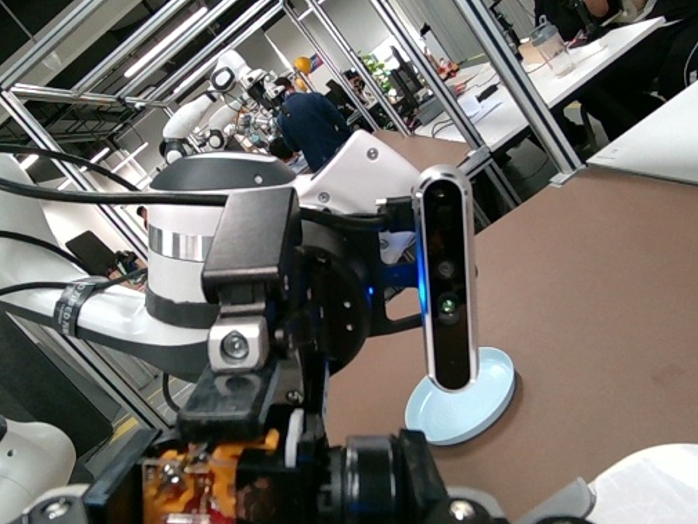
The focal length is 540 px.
<question>Estimate the real-world distance between the switch seen at (220, 506) and the point at (246, 414).</question>
<answer>22 mm</answer>
<question>Looking at this photo, what's the depth of the point at (571, 11)?</question>
<answer>2313 mm</answer>
<question>Tell me how far into the scene the switch seen at (220, 506) sits, measured from the camera.</question>
<answer>125 mm</answer>
<question>The point at (487, 132) or the point at (246, 414), which one's closer?</question>
<answer>the point at (246, 414)</answer>
<question>Which is the more faraway one, the point at (194, 205) or the point at (448, 508)?</question>
<answer>the point at (194, 205)</answer>
<question>Which is at less depth: the point at (192, 185) or the point at (668, 3)?</question>
<answer>the point at (192, 185)</answer>
<question>Compute the norm of the vector from the point at (448, 508) to the point at (571, 11).</question>
<answer>2635 mm</answer>
